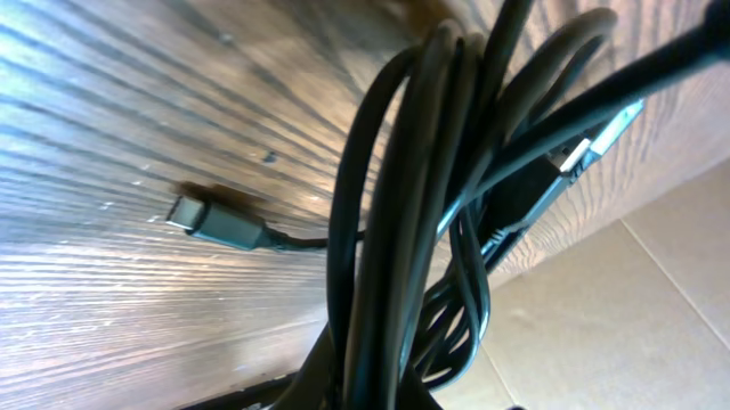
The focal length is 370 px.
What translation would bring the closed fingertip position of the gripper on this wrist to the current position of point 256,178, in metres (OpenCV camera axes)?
(-0.029, -0.041, 0.007)

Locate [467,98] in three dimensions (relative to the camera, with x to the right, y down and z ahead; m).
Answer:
(0.017, -0.019, 0.064)

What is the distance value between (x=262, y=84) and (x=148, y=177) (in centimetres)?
3.4

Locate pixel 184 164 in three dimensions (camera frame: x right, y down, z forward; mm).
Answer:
(-42, -9, 85)

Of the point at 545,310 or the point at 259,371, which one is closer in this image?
the point at 259,371

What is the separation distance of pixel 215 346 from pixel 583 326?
75.4cm

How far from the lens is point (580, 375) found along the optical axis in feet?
2.395

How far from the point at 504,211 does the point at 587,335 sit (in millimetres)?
782

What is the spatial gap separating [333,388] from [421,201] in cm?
3.4

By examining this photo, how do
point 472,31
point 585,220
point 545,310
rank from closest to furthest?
point 472,31 < point 585,220 < point 545,310

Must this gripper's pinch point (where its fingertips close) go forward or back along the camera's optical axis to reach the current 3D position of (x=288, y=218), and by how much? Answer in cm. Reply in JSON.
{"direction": "forward", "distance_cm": 3.4}

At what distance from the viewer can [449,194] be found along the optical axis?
2.79 inches

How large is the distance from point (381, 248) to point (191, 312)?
139 mm

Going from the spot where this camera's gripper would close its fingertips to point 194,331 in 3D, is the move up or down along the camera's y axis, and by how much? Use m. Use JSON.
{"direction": "down", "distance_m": 0.031}

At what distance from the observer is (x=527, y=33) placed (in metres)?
0.099

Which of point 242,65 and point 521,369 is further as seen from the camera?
point 521,369

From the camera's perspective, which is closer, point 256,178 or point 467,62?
point 467,62

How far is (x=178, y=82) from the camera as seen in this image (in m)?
0.067

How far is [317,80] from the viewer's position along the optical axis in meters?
0.082

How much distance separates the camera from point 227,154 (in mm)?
89

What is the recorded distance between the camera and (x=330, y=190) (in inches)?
4.95

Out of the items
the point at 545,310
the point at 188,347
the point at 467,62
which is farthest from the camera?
the point at 545,310

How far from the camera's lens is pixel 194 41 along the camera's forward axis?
6.2 centimetres

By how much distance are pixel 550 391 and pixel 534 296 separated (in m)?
0.189

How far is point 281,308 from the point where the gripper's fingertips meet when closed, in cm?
13.6

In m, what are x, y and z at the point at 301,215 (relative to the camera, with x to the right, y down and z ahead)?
(-0.023, 0.004, 0.132)

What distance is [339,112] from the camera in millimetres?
94
